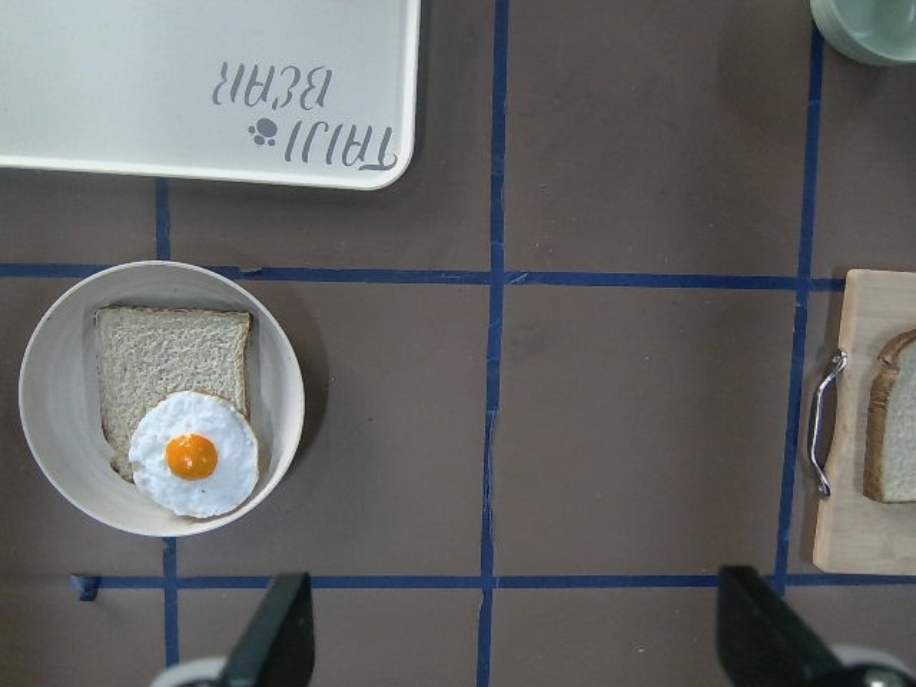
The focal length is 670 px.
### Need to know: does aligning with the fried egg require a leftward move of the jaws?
yes

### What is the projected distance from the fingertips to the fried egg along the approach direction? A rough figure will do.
31 centimetres

